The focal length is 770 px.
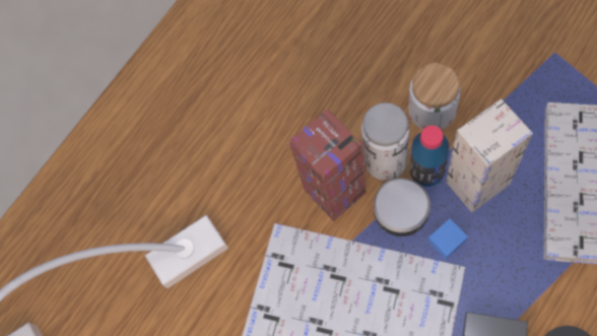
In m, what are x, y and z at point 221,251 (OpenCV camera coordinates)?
(-0.117, 0.127, 1.181)

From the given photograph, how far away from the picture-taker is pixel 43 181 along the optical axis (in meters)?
1.263

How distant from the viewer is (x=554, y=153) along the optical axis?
3.794ft

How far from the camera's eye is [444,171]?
115.5 centimetres

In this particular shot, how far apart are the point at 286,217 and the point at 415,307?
0.240 metres

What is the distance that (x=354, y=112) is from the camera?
1.246 meters

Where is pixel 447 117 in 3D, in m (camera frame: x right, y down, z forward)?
(0.228, -0.078, 1.175)

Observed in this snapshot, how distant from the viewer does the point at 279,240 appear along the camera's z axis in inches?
46.53

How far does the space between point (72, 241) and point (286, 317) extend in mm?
362

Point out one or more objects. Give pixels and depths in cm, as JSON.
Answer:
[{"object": "jar", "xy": [434, 95], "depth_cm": 113.4}]

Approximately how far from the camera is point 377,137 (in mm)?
1063

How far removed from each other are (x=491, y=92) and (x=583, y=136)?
0.525 feet

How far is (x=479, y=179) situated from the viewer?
1.035 m

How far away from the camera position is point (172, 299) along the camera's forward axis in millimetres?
1170
